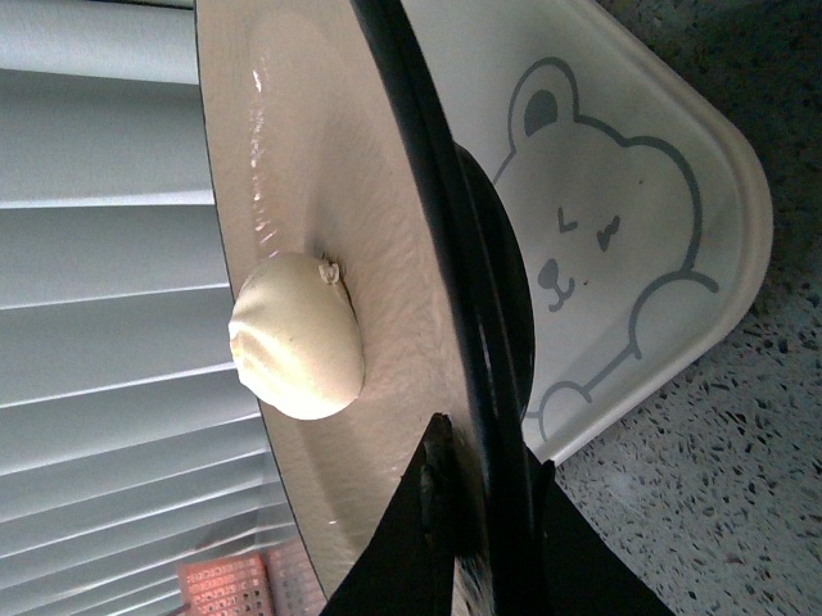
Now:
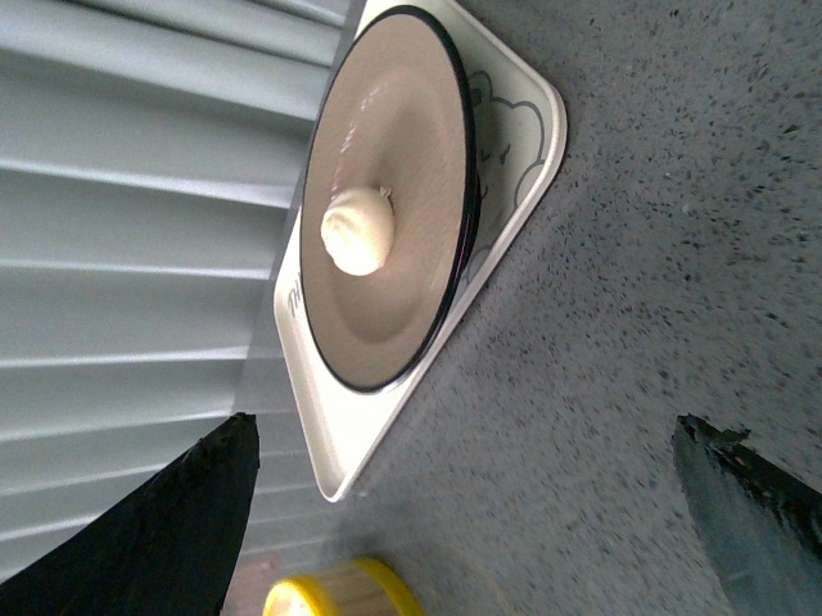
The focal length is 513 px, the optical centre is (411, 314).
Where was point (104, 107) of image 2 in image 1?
[50, 118]
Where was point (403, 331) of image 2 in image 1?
hidden
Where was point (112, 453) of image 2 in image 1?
[141, 461]
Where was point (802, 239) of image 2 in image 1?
out of view
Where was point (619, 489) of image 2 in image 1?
out of view
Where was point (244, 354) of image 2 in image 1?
hidden
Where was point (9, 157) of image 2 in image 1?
out of view
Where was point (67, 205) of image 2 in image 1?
[34, 233]
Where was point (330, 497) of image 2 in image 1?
hidden
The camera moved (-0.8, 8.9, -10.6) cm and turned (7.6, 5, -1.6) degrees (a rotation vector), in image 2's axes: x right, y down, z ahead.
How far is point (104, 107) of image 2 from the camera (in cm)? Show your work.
Same point in image 1: (50, 118)
Lens distortion: small
With the camera's turn undone = (50, 118) rotated by (-7.6, -5, 1.6) degrees = (2, 172)
Shift in x = 2 − 104 = -102 px
Pixels from centre = 2 − 411 = -409 px
Depth = (focal length × move right − pixels from centre × move ahead) / shift = (513 × (-0.8) − (-409) × (-10.6)) / (-102) = (-410.4 − 4335.4) / (-102) = -4745.8 / (-102) = 46.5 cm
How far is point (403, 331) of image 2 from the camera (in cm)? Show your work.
Same point in image 1: hidden, so can't triangulate
Estimated depth ≈ 28.3 cm
